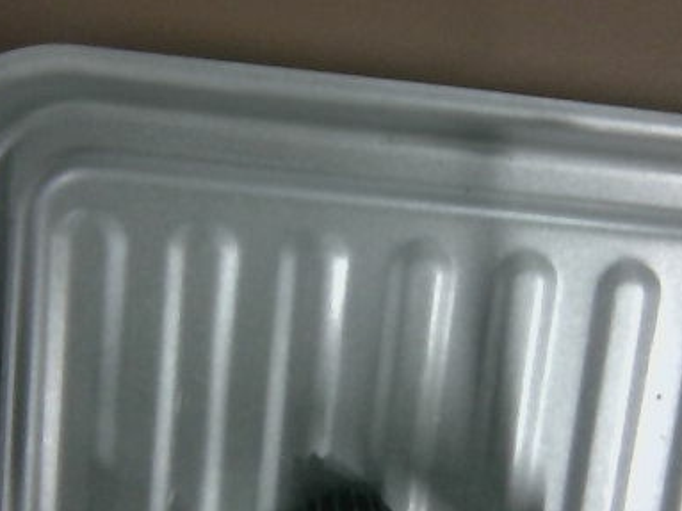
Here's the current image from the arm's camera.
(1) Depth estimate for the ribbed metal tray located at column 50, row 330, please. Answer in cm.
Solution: 15.0cm
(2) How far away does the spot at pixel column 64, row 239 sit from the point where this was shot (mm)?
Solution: 149mm
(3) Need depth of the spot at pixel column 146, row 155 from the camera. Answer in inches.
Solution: 5.9in
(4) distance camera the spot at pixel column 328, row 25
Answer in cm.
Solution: 15.1cm
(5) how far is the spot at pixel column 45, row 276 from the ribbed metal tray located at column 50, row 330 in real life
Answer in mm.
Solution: 10mm
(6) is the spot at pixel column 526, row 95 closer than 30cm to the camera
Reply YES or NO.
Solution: YES
